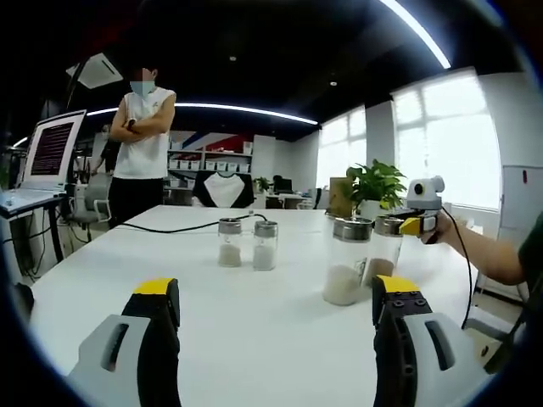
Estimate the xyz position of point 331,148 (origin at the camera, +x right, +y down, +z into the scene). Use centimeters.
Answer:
(131.7, -128.6, 409.0)

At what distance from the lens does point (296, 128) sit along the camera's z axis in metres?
5.182

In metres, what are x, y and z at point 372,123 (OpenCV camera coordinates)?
(1.761, -1.454, 2.760)

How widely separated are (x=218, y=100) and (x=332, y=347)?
14.287 feet

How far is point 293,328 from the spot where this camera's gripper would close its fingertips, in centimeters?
10.8

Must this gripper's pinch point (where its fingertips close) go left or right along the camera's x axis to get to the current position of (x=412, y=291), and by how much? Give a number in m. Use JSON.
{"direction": "right", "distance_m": 0.083}

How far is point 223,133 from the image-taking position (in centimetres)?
498.1

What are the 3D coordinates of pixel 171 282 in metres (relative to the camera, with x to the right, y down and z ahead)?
(-0.068, 0.052, 0.093)

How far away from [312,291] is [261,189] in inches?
123.06

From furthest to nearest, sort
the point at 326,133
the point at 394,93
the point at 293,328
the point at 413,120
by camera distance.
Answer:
the point at 326,133 > the point at 394,93 > the point at 413,120 > the point at 293,328

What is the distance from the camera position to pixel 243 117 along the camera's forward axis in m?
4.634

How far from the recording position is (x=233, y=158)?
5043 mm

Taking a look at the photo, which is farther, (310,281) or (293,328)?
(310,281)

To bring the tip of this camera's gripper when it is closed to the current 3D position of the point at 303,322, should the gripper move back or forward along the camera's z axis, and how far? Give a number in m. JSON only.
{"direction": "forward", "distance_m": 0.056}

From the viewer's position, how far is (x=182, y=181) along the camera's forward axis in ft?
15.349

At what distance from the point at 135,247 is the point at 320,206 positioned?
197.7cm

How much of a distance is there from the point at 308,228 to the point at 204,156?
4756mm

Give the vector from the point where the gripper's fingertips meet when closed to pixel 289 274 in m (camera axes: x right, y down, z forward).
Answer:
(0.026, 0.085, 0.190)

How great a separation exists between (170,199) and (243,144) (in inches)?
105.78

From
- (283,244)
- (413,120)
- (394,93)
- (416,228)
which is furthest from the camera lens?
(394,93)

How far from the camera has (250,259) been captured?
14.59 inches

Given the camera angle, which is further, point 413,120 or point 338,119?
point 338,119

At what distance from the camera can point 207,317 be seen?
170 millimetres

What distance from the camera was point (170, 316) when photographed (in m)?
0.067

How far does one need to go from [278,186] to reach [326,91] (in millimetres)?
2215

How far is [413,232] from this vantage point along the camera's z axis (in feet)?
0.701

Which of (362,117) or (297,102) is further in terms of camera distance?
(297,102)
